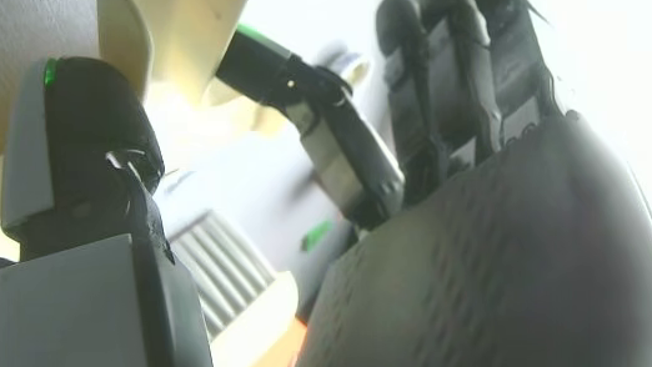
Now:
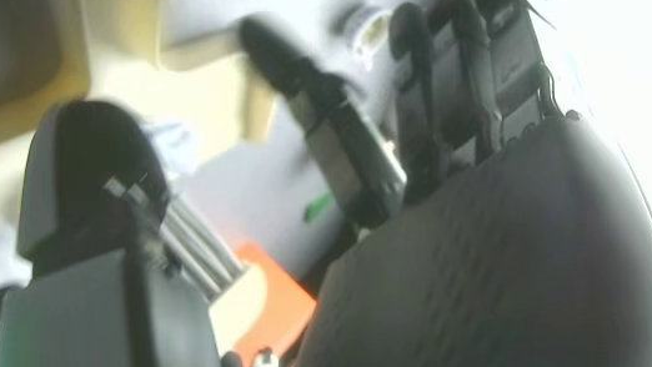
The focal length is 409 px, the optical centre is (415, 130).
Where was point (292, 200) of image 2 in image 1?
[290, 233]
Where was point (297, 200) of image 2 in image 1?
[295, 232]
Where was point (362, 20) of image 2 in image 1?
[344, 66]
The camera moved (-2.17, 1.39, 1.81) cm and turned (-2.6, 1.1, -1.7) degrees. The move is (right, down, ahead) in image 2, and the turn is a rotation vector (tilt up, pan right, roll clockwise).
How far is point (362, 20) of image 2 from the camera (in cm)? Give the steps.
Same point in image 1: (344, 66)
Lens distortion: small
With the camera's turn undone = (344, 66) rotated by (2.6, -1.1, 1.7) degrees = (337, 44)
Parallax in x = 337 - 362 = -25 px
Pixels from centre = 337 - 415 = -78 px
Depth = (focal length * move right - pixels from centre * move ahead) / parallax = (409 * (-2.17) - (-78) * 1.81) / (-25) = (-887.53 - (-141.18)) / (-25) = -746.35 / (-25) = 29.9 cm
